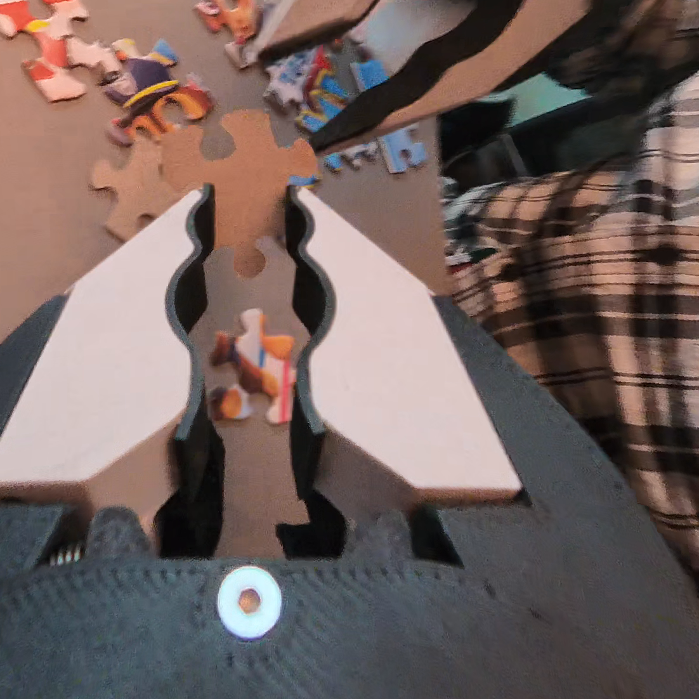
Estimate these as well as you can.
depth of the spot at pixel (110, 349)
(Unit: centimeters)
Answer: 7.8 cm
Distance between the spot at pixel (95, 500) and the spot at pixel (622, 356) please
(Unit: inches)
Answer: 13.7 in
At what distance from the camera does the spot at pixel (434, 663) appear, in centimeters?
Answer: 5.4 cm
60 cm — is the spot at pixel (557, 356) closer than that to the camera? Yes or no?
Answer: yes
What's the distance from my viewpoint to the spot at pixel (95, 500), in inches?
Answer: 2.5 in
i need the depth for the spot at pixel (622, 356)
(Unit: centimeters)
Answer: 35.3 cm
